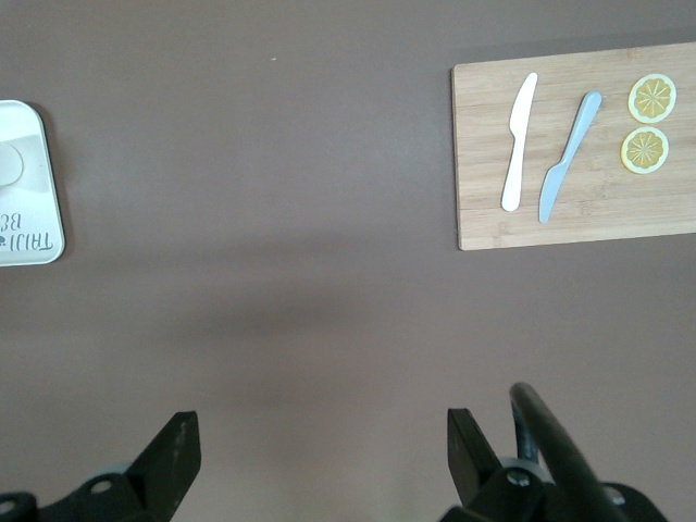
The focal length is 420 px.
- At what distance from the camera does the surface at <675, 76> appear?
- Roughly 52.4 centimeters
- Estimate the distance between the camera and the surface at <595, 178>.
- Roughly 54.8 centimeters
- Looking at this photo, what's the depth of the surface at <189, 305>?
- Roughly 60.2 centimeters
- Quick check: how far is the surface at <597, 103> from the surface at <165, 103>?
- Roughly 56.0 centimeters
- How far back from the lens is the surface at <223, 234>?
- Roughly 58.3 centimeters
- Distance of the surface at <392, 165> from the lens?
- Roughly 56.2 centimeters
